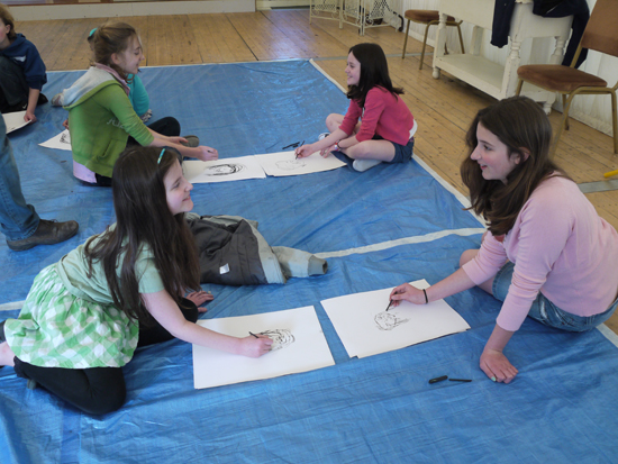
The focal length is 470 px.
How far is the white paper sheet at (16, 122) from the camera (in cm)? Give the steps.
Endpoints: (5, 126), (30, 120)
Physical size: about 17.0 cm
Apparent size = sqrt((30 - 5)^2 + (126 - 120)^2) = 26 px
Depth = focal length * physical size / apparent size = 470 * 17.0 / 26 = 307.3 cm
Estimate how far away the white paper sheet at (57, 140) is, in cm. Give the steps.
Endpoints: (38, 144), (70, 144)
Physical size: about 20.3 cm
Apparent size = 70 - 38 = 32 px
Depth = focal length * physical size / apparent size = 470 * 20.3 / 32 = 298.2 cm
